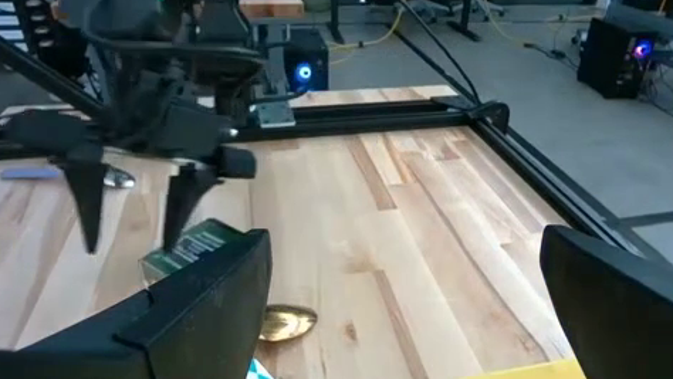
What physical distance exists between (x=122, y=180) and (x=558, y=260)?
567 mm

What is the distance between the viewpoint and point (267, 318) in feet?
1.267

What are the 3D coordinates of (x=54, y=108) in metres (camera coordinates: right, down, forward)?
(-0.450, -0.130, 0.773)

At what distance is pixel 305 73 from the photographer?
2301 millimetres

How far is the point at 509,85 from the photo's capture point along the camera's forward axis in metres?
3.403

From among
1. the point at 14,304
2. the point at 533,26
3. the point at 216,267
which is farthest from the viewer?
the point at 533,26

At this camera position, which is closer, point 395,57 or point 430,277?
point 430,277

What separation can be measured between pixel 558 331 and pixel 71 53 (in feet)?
5.758

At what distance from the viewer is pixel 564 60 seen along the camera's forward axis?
3982mm

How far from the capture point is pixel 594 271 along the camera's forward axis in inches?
3.49

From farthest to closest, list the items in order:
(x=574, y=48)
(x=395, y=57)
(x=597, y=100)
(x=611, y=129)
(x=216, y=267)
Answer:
(x=574, y=48), (x=395, y=57), (x=597, y=100), (x=611, y=129), (x=216, y=267)

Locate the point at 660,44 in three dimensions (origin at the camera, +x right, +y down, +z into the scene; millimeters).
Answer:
(2301, -1027, 3053)

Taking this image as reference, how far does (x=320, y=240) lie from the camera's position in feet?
1.607

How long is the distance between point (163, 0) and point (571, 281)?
1.045 feet

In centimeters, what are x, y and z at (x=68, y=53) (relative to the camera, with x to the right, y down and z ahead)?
(-90.6, -46.5, 162.7)

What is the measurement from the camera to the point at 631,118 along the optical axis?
290.0 centimetres

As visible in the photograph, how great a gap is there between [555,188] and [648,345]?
0.520 m

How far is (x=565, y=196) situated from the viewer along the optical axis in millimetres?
531

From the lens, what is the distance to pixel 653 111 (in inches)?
118.92

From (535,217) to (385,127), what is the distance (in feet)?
0.908

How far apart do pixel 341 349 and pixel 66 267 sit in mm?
277

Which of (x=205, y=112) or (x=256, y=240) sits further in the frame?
(x=205, y=112)
